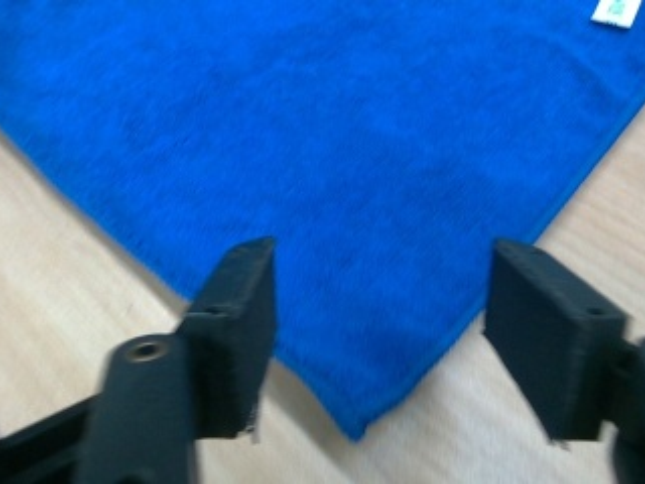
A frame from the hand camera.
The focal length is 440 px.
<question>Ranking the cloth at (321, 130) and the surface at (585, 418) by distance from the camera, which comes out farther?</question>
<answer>The cloth at (321, 130)</answer>
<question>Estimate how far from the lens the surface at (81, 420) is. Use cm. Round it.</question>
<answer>7 cm</answer>
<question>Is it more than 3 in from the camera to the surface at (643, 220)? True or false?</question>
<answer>True</answer>
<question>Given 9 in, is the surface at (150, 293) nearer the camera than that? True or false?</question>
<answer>True</answer>
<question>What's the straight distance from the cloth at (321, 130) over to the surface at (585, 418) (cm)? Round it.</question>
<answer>15 cm</answer>
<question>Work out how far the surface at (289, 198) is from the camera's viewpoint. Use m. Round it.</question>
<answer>0.18 m</answer>
